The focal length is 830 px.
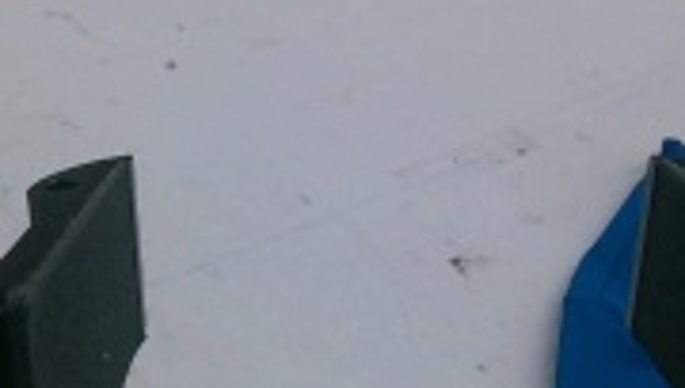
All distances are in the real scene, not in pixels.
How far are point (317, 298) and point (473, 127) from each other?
123mm

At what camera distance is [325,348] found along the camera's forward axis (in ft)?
0.79

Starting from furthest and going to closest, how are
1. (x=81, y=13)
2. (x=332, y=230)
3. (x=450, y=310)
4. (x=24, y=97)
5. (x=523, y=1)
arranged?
(x=523, y=1) → (x=81, y=13) → (x=24, y=97) → (x=332, y=230) → (x=450, y=310)

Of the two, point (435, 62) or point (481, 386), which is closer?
point (481, 386)

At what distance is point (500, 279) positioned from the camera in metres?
0.27

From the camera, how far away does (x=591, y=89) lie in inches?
14.96

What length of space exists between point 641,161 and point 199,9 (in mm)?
211

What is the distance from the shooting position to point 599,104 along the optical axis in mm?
368

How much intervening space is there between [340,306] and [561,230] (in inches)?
3.61

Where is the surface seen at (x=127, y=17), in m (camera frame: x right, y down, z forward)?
(-0.100, -0.082, 0.381)

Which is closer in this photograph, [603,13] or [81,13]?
[81,13]

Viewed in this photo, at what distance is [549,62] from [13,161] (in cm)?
24.4

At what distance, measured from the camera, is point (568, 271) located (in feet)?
0.92

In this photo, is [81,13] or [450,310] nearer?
[450,310]

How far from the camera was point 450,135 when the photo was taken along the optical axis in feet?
1.10

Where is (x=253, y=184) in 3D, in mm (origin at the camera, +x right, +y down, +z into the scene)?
(-32, -3, 297)

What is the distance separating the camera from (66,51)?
1.154ft

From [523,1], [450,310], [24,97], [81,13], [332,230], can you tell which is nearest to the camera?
[450,310]

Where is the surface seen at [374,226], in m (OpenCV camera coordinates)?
(0.011, 0.011, 0.286)

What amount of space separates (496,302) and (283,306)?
68 millimetres

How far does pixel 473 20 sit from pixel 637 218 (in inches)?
6.20

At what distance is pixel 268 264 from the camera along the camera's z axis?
26.5cm

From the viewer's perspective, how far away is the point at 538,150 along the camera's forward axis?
336 millimetres
